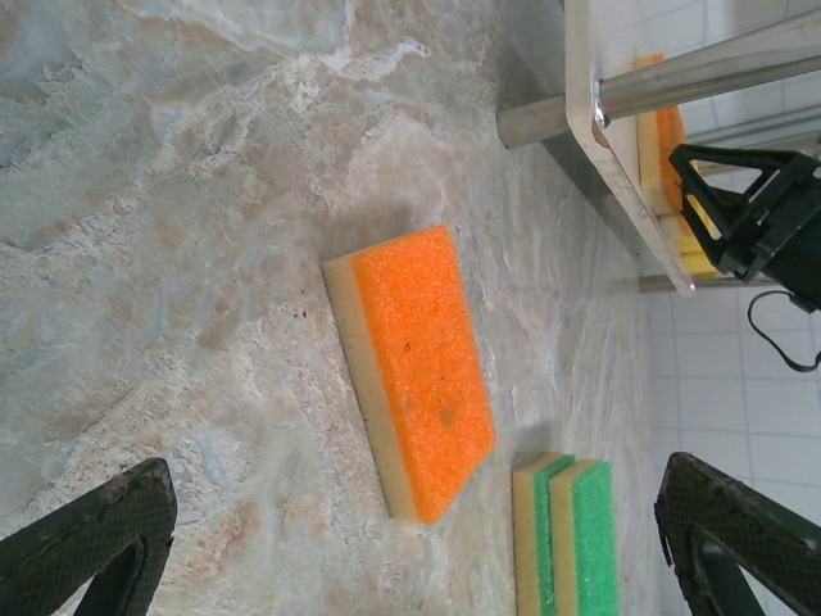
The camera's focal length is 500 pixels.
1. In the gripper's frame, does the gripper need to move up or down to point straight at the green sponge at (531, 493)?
down
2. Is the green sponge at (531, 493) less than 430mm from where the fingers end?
yes
